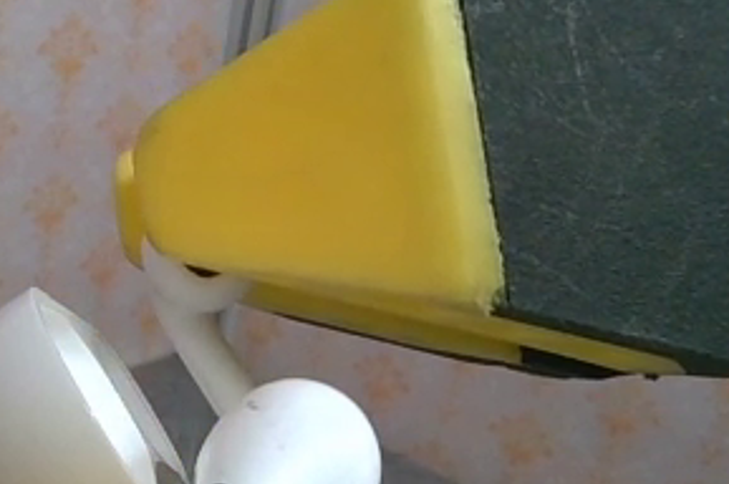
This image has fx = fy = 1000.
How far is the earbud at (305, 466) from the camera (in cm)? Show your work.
Actual size ~ 1.7 cm
Opposite edges: (195, 466), (379, 466)
Size in pixels = 379 - 195 = 184 px
Distance = focal length * actual size / size in pixels = 1000 * 1.7 / 184 = 9.2 cm
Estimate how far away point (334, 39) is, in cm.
9.3
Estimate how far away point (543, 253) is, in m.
0.090
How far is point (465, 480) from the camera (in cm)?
87.6
